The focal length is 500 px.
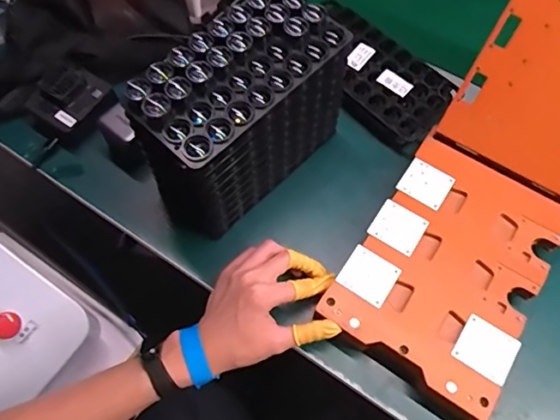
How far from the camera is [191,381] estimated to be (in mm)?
464

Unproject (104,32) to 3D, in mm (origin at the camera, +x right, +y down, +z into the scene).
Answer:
(-210, -213, 588)

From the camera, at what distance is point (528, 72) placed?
0.483 meters

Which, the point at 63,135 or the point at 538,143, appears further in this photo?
the point at 63,135

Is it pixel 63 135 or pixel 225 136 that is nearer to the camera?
pixel 225 136

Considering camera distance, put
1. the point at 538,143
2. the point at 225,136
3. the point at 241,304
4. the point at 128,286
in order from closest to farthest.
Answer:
the point at 225,136 < the point at 241,304 < the point at 538,143 < the point at 128,286

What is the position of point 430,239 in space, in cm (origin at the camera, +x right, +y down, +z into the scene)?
(14.9, 2.9, 49.5)

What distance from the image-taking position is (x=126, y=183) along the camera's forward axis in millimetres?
551

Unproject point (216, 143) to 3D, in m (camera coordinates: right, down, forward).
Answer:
(-0.052, -0.054, 0.403)

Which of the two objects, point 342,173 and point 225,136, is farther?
point 342,173

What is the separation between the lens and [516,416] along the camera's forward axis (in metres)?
0.459

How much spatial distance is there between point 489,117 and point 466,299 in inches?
7.32

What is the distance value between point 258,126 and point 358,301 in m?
0.186

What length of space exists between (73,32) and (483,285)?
20.57 inches

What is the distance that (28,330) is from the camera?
0.569 metres

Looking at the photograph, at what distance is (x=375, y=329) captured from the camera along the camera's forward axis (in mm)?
457

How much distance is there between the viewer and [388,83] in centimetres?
57.3

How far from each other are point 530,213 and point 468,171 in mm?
72

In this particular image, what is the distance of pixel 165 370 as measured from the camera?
1.505ft

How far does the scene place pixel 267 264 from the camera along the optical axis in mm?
476

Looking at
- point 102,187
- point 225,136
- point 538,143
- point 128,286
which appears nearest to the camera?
point 225,136

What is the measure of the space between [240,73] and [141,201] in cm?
20.2

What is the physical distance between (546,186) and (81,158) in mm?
493
